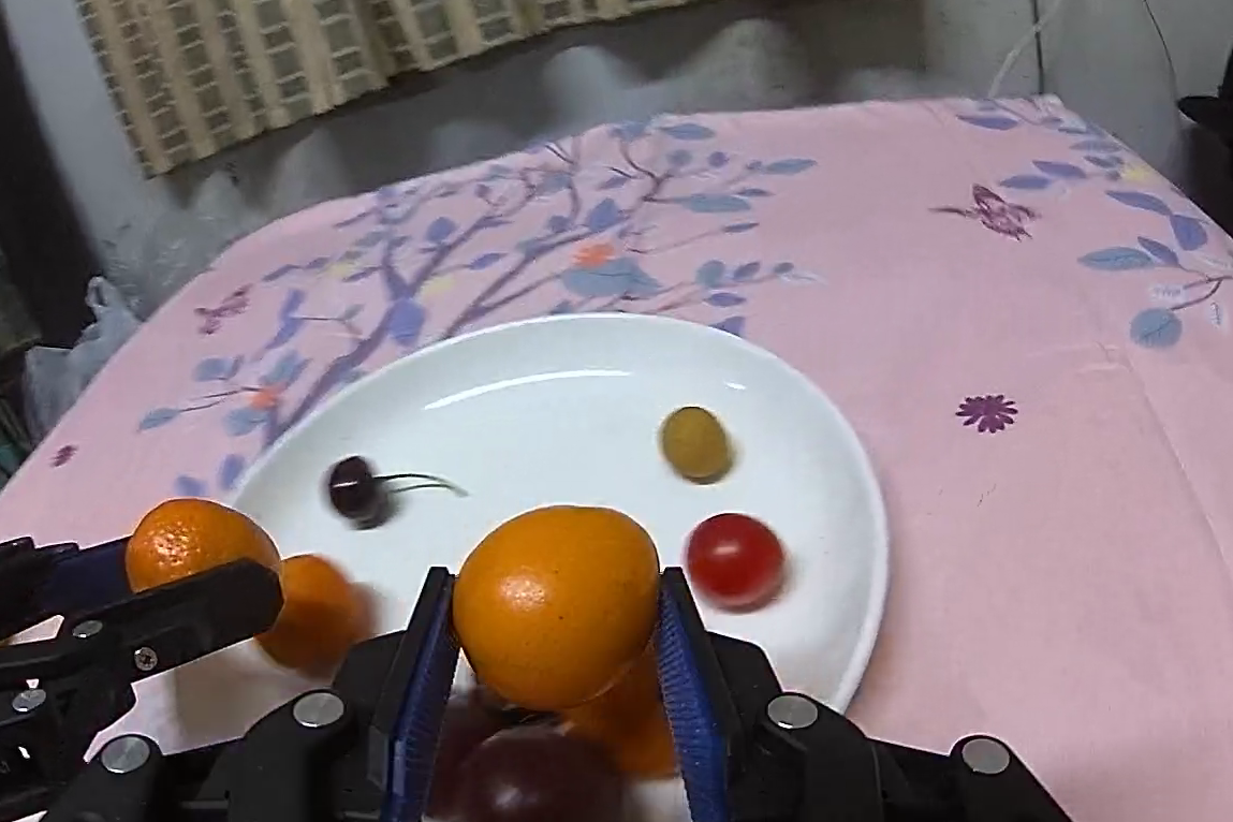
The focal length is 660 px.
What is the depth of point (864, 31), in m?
0.795
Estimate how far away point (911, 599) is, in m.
0.182
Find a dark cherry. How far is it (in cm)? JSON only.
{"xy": [544, 805], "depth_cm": 12.7}
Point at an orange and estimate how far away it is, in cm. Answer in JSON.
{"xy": [556, 591], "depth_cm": 10.3}
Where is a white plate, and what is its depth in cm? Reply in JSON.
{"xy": [532, 412], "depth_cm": 29.6}
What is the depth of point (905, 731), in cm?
15.2
